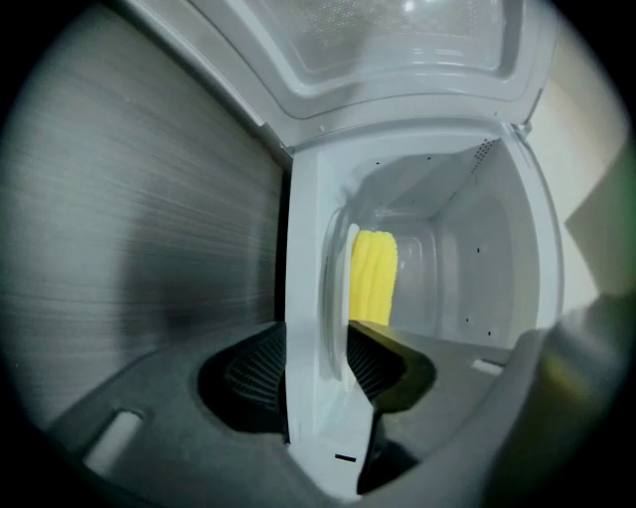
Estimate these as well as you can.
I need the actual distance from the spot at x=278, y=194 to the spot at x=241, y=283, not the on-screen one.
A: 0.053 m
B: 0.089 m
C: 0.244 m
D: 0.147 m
B
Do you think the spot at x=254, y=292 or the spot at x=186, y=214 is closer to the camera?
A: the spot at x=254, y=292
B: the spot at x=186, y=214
B
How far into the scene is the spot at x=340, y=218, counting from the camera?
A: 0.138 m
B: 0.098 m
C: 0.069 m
A
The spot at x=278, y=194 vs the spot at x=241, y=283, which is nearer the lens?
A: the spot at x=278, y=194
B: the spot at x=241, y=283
B
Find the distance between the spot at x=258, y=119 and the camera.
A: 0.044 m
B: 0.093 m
B
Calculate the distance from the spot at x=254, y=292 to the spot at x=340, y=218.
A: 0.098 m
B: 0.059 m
A
